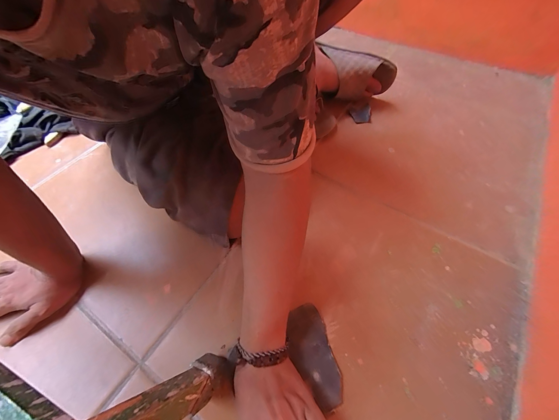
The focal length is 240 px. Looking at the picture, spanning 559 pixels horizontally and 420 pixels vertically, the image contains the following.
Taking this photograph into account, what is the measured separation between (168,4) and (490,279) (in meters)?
0.503

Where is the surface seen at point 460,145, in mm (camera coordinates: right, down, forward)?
(399, -142, 532)

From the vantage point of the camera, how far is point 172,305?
352 mm

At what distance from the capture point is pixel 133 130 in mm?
372

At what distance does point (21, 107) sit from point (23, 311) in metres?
0.495

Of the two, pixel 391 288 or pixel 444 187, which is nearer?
pixel 391 288

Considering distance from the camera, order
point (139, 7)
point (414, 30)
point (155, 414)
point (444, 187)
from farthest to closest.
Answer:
point (414, 30)
point (444, 187)
point (155, 414)
point (139, 7)

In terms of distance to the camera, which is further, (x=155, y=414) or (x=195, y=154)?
(x=195, y=154)

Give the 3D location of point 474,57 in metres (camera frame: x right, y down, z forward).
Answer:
(0.629, -0.490, 0.780)

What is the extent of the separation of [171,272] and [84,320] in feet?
0.574

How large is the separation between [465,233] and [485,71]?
1.835 feet

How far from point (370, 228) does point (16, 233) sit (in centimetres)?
46.8

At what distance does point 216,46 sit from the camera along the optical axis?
0.531ft

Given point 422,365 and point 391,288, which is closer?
point 422,365

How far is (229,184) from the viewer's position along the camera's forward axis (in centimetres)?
32.2

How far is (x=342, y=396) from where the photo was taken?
29.0 centimetres

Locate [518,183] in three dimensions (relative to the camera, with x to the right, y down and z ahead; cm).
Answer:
(45.8, -5.1, 46.3)

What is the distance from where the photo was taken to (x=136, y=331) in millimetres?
333

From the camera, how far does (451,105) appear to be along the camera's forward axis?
601 mm

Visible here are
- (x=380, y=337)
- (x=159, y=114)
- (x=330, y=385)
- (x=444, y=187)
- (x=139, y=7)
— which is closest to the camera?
(x=139, y=7)

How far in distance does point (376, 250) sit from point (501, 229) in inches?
9.11

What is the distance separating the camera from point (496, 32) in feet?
2.294

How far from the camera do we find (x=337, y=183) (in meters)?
0.457
